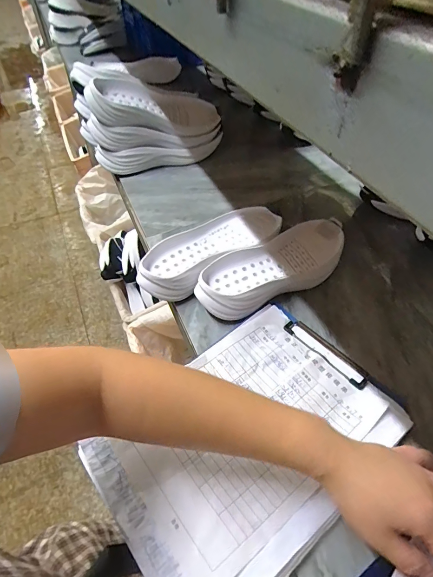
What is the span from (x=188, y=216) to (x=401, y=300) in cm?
38.8

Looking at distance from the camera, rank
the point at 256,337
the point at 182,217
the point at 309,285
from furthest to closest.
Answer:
the point at 182,217 > the point at 309,285 > the point at 256,337

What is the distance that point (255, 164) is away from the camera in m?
0.764

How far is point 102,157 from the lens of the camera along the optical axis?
78.2 centimetres

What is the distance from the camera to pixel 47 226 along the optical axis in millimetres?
2395

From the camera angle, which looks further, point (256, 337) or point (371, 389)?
point (256, 337)

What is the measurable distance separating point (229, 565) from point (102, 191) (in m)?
1.703

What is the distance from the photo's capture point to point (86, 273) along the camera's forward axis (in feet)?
6.697

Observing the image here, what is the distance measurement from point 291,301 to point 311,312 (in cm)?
3.3

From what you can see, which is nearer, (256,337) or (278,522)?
(278,522)

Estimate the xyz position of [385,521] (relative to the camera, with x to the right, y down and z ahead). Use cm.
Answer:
(12.6, 17.4, 26.3)

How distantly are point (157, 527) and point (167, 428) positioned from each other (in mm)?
115

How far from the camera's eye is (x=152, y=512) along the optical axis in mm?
331

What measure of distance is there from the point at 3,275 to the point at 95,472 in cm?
207.0

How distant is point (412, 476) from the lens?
28.8 centimetres

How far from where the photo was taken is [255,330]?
468 millimetres

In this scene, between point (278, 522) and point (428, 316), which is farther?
point (428, 316)

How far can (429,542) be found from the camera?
25.9cm

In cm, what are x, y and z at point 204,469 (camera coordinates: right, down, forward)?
(-1.3, 18.4, 36.0)

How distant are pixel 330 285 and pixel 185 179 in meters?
0.403

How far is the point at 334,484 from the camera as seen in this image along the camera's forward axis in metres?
0.279

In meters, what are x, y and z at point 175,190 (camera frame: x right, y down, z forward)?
(-0.084, -0.204, 0.733)

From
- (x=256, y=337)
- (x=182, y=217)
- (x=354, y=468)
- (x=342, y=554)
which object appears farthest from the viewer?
(x=182, y=217)
